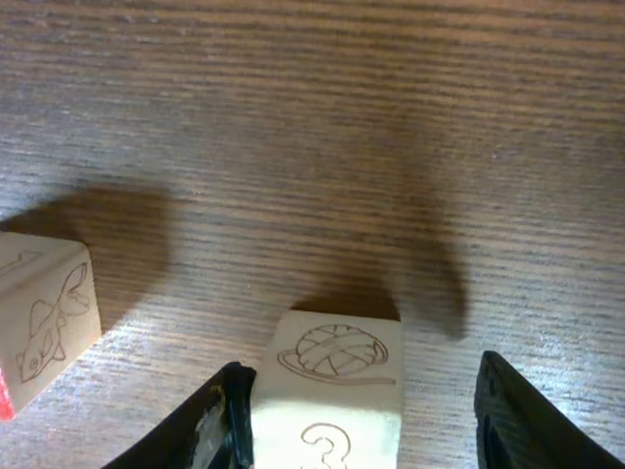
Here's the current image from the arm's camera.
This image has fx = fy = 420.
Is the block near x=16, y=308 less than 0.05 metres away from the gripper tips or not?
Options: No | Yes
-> No
